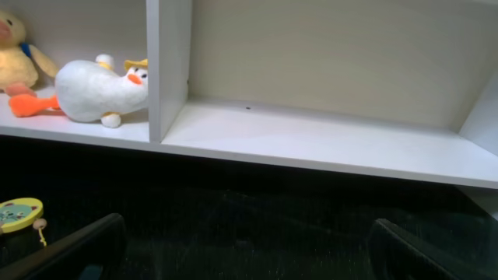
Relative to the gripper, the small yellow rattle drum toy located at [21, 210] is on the left.
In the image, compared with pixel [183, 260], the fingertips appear higher.
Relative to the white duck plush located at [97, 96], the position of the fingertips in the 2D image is lower.
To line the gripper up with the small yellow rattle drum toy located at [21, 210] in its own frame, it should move 26 centimeters left and 13 centimeters down.
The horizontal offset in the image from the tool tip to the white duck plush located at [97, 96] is 18 centimeters left.
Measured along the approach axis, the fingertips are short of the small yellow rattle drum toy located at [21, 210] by 14 centimeters.
